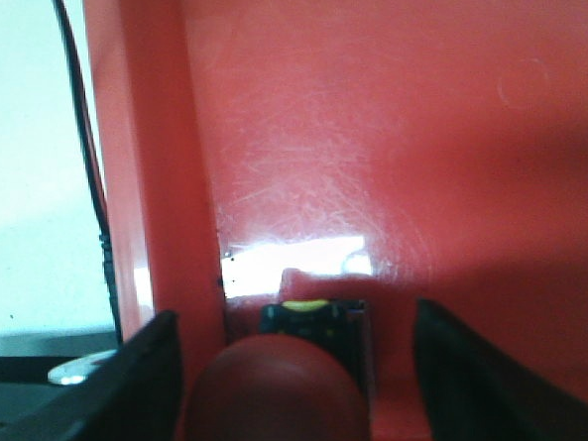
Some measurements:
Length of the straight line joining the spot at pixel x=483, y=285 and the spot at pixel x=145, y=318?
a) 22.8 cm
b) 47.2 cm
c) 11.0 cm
c
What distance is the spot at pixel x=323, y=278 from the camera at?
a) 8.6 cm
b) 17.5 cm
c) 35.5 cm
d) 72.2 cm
b
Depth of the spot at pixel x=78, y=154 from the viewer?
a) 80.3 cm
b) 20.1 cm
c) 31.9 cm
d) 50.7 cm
b
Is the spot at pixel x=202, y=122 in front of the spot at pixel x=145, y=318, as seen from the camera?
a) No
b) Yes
a
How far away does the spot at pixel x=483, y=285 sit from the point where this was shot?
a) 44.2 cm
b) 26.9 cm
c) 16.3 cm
c
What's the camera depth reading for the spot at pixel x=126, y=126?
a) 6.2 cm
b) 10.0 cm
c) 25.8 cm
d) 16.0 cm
d
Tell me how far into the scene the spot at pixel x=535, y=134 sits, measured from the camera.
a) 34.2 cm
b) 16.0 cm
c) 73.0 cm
b
